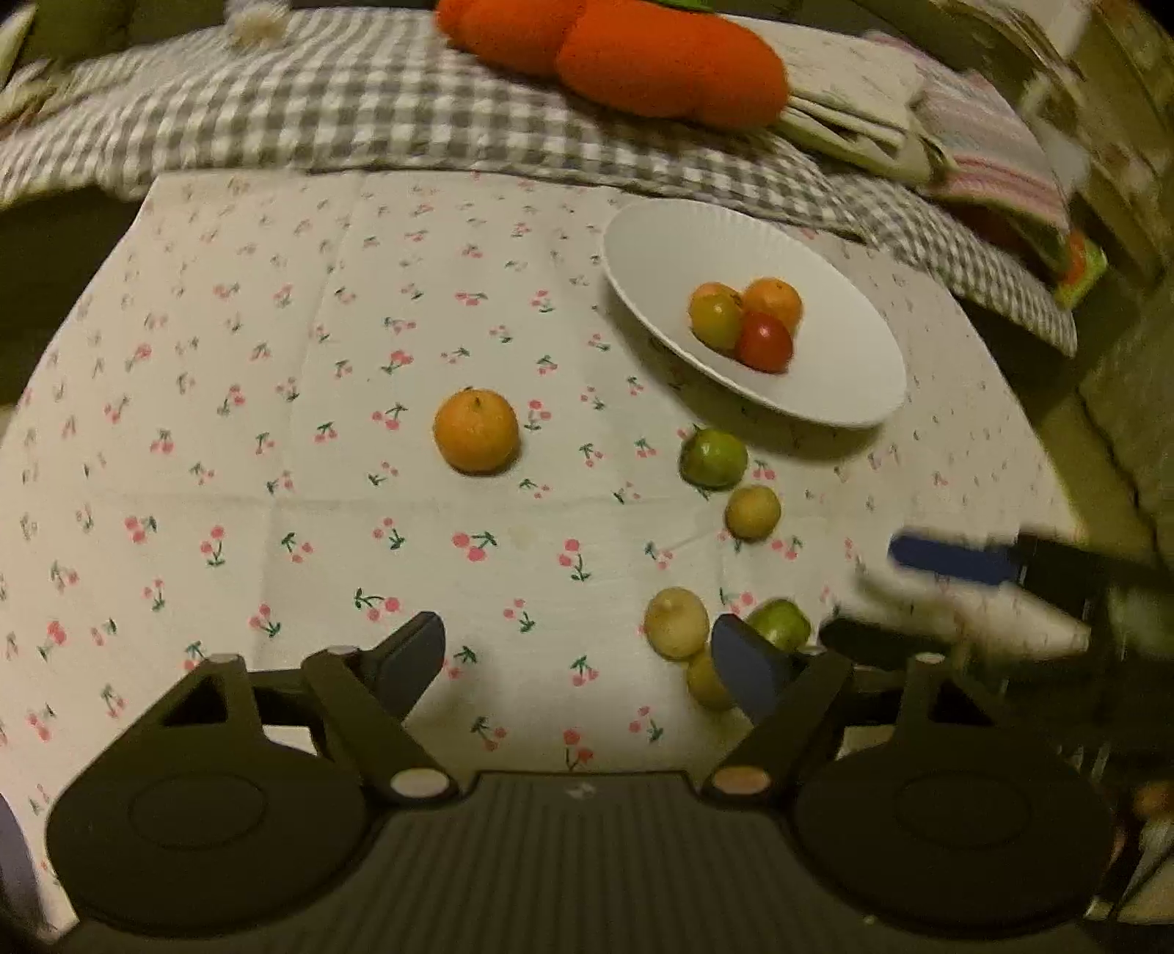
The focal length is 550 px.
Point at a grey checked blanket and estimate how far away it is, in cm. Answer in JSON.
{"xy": [330, 102], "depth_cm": 31.7}
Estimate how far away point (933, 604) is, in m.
0.261
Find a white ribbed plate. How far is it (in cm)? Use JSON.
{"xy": [844, 381], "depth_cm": 31.3}
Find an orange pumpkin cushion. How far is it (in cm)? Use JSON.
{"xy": [631, 54], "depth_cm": 33.0}
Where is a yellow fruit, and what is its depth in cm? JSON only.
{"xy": [751, 511], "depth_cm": 24.0}
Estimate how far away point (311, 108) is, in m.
0.313
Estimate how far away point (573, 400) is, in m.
0.272
